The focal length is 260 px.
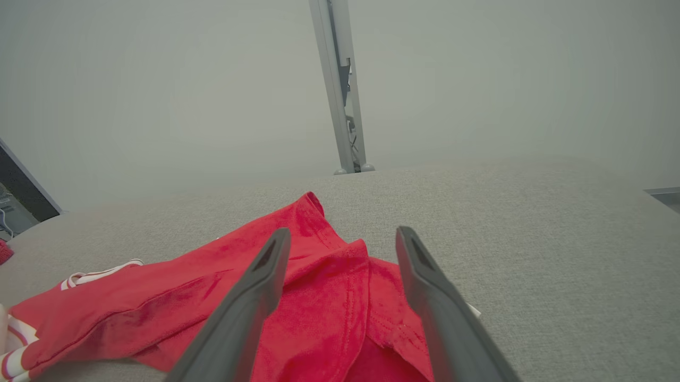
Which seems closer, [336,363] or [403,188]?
[336,363]

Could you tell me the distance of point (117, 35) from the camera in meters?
0.552

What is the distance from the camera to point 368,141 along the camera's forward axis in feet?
2.229

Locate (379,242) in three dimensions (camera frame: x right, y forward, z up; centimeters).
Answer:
(4.0, 26.3, -3.0)

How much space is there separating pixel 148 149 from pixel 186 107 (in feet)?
0.605

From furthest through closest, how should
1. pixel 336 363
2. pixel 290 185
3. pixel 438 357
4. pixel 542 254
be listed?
1. pixel 290 185
2. pixel 542 254
3. pixel 336 363
4. pixel 438 357

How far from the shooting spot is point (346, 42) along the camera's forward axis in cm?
55.3

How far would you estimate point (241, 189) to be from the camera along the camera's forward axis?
43.6cm

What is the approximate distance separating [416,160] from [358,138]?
16.5cm

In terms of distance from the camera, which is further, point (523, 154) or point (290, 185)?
point (523, 154)

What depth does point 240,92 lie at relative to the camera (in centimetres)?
61.5

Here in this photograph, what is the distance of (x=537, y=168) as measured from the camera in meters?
0.351

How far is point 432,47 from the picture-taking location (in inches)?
21.37

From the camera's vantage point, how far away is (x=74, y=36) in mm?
552

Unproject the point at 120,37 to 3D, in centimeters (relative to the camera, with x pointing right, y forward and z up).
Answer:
(-48.7, 55.5, 39.0)

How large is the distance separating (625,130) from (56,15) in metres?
1.337

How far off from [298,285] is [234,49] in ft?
1.938

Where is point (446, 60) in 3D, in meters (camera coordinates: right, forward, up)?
(0.229, 0.554, 0.328)

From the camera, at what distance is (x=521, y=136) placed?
0.630m

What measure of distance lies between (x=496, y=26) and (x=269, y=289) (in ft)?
2.222

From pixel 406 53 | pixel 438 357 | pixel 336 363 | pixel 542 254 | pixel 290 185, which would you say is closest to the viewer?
pixel 438 357

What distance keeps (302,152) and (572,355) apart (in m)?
0.643

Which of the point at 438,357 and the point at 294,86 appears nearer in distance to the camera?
the point at 438,357
